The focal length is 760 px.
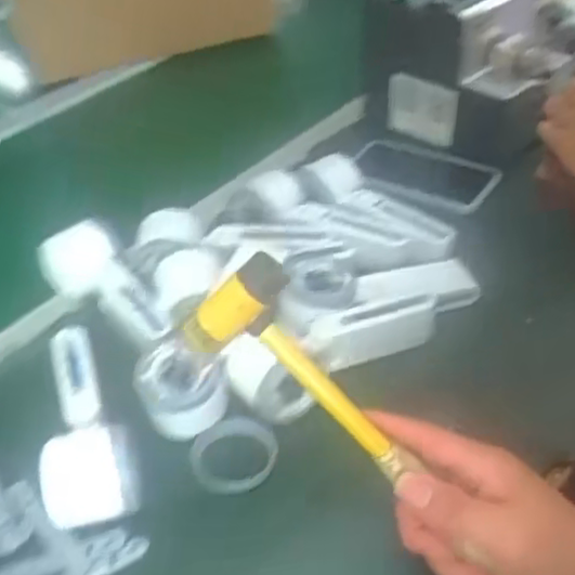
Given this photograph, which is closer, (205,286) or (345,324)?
(345,324)

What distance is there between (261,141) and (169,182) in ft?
0.522

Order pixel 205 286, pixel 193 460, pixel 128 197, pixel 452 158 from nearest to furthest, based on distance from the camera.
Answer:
pixel 193 460 < pixel 205 286 < pixel 452 158 < pixel 128 197

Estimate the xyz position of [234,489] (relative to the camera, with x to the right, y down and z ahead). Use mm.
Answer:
(-35, 135, 499)

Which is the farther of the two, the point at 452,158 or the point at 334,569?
the point at 452,158

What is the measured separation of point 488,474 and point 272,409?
0.179 meters

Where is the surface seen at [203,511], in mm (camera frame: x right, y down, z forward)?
(-55, 146, 486)

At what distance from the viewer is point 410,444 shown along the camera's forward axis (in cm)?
41.6

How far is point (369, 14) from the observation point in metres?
0.799

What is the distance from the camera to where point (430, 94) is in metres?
0.817

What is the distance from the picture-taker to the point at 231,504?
49.1 centimetres

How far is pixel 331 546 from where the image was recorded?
1.550ft

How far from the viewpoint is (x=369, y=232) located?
0.664 metres

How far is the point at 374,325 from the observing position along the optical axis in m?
0.572

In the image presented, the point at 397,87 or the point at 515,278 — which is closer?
the point at 515,278

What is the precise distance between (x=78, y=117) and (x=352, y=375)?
0.621 m

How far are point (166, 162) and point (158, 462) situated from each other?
73.4cm

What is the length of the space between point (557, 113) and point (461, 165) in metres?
0.107

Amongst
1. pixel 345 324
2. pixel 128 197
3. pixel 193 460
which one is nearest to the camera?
pixel 193 460

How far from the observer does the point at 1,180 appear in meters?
1.042

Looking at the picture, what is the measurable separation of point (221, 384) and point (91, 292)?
0.178 metres

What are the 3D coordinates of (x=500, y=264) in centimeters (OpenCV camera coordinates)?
(17.8, -1.8, 64.1)

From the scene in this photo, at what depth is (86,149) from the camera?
1.073 meters
